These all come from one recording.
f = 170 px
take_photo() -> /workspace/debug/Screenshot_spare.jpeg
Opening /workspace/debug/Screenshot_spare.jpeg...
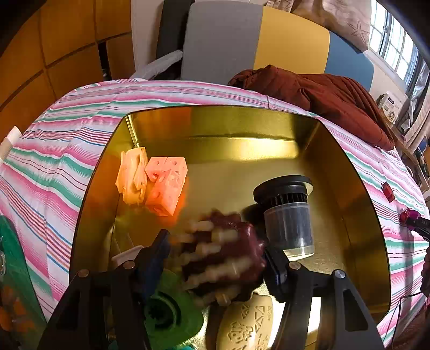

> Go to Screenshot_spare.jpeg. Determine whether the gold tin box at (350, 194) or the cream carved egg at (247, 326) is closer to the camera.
the cream carved egg
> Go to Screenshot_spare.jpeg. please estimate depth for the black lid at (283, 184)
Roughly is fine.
5 inches
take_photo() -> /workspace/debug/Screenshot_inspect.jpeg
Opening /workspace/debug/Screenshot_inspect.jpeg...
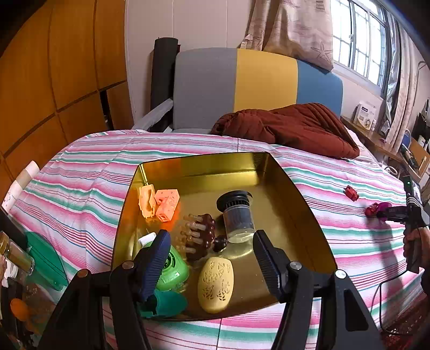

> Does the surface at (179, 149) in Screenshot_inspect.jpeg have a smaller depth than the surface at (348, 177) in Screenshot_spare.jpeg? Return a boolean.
false
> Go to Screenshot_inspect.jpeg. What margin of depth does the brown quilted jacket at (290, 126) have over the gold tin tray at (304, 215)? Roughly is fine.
10 inches
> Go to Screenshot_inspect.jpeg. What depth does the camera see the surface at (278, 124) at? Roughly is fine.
19 inches
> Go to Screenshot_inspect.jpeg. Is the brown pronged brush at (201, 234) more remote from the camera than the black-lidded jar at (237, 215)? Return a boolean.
false
